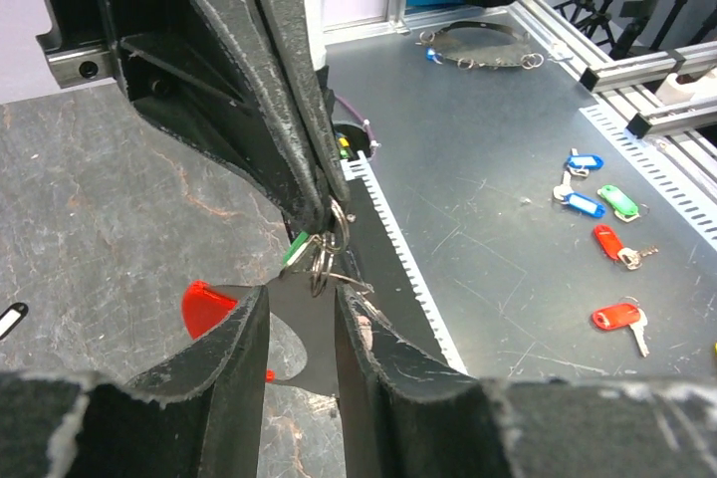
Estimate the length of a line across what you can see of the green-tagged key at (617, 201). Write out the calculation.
Real size ≈ 5.2 cm
Endpoints: (602, 187), (634, 218)
Apparent size = sqrt((634 - 602)^2 + (218 - 187)^2) = 45 px
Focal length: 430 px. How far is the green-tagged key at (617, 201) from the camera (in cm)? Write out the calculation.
Distance from the camera = focal length * real size / apparent size = 430 * 5.2 / 45 = 49.7 cm
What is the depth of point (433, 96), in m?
0.66
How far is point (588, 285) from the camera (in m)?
0.47
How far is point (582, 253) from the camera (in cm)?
49.2
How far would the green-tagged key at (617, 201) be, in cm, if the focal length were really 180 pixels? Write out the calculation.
Distance from the camera = focal length * real size / apparent size = 180 * 5.2 / 45 = 20.8 cm
